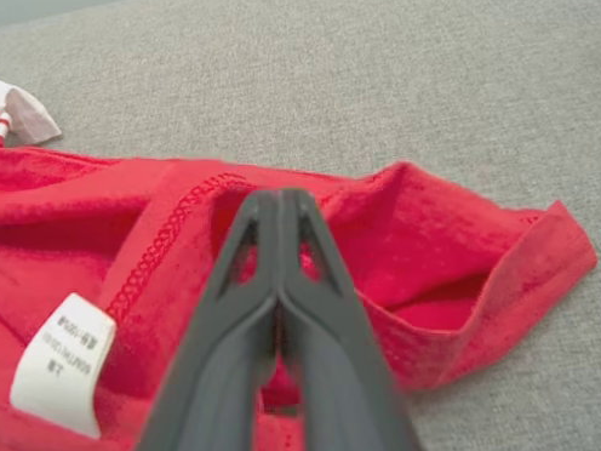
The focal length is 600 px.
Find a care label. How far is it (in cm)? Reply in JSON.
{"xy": [49, 393], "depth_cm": 13.8}
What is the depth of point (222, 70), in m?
0.322
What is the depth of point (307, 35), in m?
0.333
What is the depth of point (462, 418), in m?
0.167
